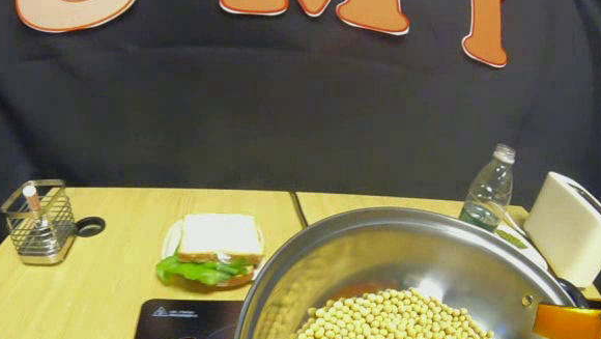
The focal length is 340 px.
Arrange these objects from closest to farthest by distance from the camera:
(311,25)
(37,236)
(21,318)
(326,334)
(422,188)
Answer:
(326,334)
(21,318)
(37,236)
(311,25)
(422,188)

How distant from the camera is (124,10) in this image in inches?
19.06

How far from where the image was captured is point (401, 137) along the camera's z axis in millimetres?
710

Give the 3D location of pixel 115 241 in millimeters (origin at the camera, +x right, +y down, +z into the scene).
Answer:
(-279, 120, 435)

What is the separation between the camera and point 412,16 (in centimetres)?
57.6

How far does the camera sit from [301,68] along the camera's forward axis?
1.963 feet

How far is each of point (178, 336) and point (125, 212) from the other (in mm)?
347

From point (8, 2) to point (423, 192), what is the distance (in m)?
1.032

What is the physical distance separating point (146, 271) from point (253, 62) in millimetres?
439

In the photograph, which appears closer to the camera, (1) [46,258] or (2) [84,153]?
(1) [46,258]

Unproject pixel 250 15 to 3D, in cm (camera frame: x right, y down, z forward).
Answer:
(-6.3, -31.7, 53.7)

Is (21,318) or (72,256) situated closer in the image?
(21,318)

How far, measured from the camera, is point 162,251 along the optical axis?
432mm

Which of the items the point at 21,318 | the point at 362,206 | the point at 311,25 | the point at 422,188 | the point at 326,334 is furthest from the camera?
the point at 422,188

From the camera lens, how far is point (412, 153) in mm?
734

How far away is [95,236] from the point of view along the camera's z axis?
43.4 cm

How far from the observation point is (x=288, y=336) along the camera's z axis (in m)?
0.188

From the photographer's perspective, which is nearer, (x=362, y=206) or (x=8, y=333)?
(x=8, y=333)

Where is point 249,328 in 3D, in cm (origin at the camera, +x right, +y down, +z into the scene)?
(-1.9, 8.0, 13.2)

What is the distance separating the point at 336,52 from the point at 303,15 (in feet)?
0.318

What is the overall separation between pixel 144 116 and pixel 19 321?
0.472 metres

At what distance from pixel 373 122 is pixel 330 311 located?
53.1 cm

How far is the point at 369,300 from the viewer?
0.236m
